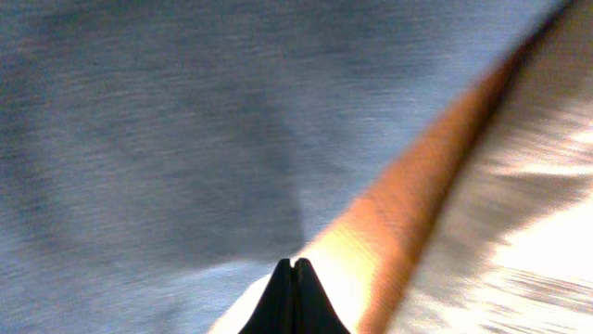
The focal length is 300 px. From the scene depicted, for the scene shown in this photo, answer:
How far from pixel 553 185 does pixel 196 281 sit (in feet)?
0.509

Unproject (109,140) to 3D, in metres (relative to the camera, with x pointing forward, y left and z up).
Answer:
(0.105, 0.066, 0.010)

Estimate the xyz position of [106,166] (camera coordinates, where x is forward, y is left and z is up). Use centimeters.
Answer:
(10.8, 6.9, 0.1)

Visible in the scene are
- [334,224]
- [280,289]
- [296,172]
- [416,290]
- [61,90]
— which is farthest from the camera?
[416,290]

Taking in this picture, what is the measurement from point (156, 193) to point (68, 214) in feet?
0.104

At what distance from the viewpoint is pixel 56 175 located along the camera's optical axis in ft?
0.343

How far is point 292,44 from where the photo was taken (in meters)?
0.103

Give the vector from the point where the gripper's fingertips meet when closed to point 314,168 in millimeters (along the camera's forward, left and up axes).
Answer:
(30, -8, 34)

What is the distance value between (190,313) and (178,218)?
0.158ft

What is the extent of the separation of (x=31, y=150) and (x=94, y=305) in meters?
0.067

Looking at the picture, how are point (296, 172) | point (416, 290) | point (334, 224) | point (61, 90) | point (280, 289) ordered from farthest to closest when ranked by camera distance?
point (416, 290)
point (334, 224)
point (296, 172)
point (61, 90)
point (280, 289)

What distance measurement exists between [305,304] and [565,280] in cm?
12.7

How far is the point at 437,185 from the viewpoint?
0.488ft

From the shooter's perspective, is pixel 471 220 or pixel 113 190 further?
pixel 471 220

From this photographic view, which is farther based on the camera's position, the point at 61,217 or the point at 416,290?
the point at 416,290

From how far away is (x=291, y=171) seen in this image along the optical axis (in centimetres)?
12.3

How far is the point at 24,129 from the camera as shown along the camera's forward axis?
9.7 centimetres

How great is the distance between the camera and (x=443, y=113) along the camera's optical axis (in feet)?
0.446

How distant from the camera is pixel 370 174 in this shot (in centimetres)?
13.7

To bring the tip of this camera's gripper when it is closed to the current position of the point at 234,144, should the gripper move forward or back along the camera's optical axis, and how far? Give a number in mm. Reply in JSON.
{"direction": "forward", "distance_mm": 20}

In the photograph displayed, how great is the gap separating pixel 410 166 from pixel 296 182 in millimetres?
57

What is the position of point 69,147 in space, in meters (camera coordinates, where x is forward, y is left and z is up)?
(0.102, 0.078, 0.007)

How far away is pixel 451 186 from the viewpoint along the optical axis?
15.0 cm

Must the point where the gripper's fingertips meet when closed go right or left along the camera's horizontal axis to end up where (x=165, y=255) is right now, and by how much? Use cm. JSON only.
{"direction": "left", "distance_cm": 5.3}

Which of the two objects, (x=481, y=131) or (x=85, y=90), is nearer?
(x=85, y=90)

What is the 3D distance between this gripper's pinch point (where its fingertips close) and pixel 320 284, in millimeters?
21

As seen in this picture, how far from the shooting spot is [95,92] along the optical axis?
97 millimetres
